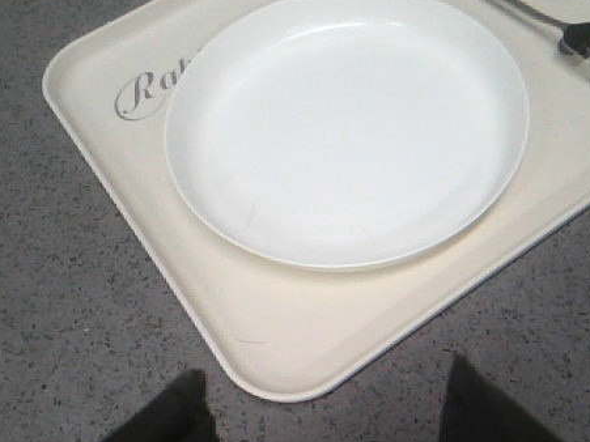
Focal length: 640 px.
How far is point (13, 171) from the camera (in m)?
0.354
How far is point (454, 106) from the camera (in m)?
0.340
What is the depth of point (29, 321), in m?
0.306
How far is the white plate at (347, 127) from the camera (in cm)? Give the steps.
Physical size ≈ 18.1 cm
Edge pixels: (166, 128), (526, 128)
Size in pixels = 526 - 166 = 360 px
Distance = focal length * physical size / size in pixels = 640 * 18.1 / 360 = 32.2 cm
